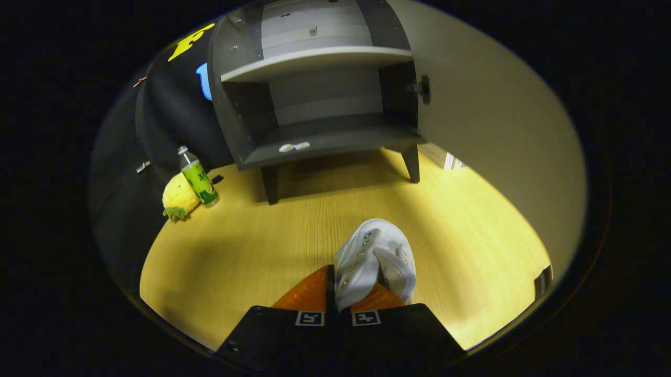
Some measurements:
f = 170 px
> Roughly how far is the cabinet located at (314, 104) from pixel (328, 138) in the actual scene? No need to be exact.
25 cm
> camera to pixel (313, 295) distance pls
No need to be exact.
9 cm
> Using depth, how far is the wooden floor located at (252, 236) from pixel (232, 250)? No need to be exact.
5 cm
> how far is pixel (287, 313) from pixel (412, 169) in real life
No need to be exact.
34 cm
